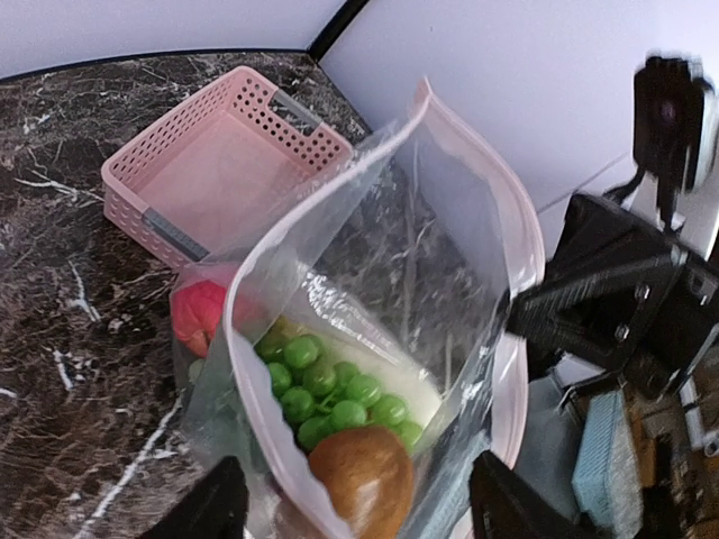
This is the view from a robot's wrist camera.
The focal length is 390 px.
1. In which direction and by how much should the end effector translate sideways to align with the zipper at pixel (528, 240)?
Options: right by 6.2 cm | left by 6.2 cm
right by 6.2 cm
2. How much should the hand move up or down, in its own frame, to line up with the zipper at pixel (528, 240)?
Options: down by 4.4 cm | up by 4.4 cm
up by 4.4 cm
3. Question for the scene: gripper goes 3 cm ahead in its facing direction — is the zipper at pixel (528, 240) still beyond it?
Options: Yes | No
Yes
